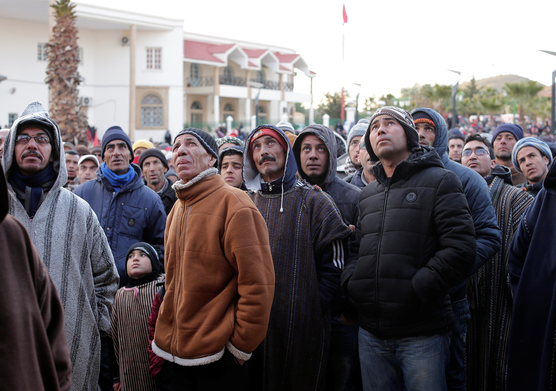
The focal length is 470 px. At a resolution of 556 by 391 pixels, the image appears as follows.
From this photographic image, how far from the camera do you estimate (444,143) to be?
3.94 metres

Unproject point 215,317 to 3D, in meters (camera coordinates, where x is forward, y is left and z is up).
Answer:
(2.77, 0.37, -0.72)

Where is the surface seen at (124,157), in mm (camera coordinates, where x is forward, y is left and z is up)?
(4848, 1585, 393)

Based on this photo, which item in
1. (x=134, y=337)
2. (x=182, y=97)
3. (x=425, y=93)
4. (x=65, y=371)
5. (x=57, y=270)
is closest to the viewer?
(x=65, y=371)

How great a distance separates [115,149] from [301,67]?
125 ft

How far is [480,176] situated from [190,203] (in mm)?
2263

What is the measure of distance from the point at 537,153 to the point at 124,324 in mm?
4170

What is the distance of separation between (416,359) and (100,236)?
90.0 inches

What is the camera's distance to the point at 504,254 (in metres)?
4.14

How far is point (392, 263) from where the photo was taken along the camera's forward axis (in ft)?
9.50

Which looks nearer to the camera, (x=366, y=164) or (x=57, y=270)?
(x=57, y=270)

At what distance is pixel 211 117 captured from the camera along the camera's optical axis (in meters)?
36.7

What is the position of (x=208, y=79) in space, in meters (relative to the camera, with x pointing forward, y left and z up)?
(36.50, 5.42, 8.99)

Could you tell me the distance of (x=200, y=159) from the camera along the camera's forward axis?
3.08 metres

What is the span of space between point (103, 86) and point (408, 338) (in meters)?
32.5

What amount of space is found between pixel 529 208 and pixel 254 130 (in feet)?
6.61

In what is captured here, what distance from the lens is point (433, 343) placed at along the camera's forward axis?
288cm

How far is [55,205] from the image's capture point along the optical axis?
312 centimetres

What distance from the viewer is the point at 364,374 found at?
3113 mm

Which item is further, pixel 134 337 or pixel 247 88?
pixel 247 88

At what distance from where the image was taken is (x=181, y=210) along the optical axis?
10.0 ft

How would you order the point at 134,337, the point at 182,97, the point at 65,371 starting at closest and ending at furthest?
the point at 65,371 → the point at 134,337 → the point at 182,97

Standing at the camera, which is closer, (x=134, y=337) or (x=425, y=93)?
(x=134, y=337)
